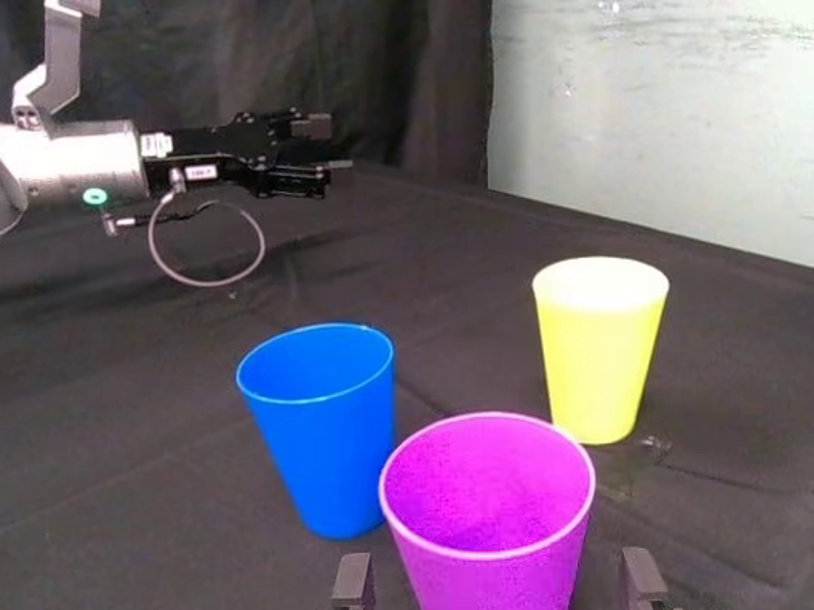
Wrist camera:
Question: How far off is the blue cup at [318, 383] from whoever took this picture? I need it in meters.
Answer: Somewhere near 0.28 meters.

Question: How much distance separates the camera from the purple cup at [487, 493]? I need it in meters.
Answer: Looks like 0.22 meters.

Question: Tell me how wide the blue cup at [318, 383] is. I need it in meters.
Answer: Around 0.05 meters, I'd say.

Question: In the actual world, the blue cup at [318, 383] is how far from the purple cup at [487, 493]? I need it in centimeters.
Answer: Somewhere around 11 centimeters.

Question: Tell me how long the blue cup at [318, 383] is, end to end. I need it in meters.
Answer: Around 0.09 meters, longest side.

